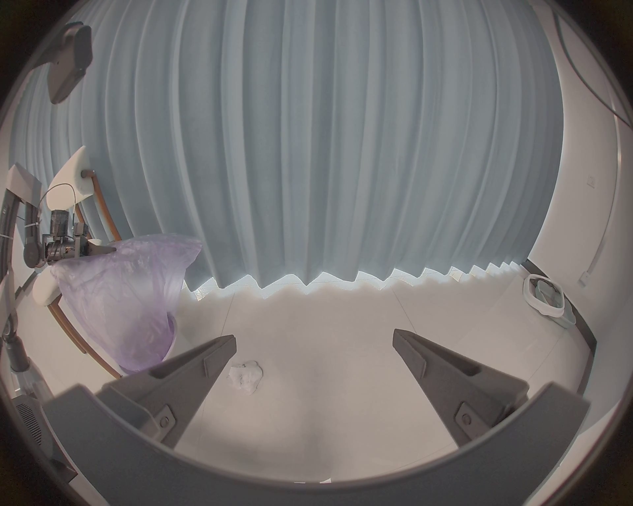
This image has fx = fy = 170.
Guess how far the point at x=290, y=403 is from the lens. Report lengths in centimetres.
39.8
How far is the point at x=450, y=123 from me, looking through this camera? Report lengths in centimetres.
40.9
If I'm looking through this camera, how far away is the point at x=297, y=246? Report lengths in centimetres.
70.7
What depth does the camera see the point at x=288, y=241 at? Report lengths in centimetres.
72.1
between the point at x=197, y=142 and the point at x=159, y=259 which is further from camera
point at x=197, y=142
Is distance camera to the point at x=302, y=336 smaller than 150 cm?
yes
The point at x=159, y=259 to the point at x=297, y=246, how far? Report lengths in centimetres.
48.9
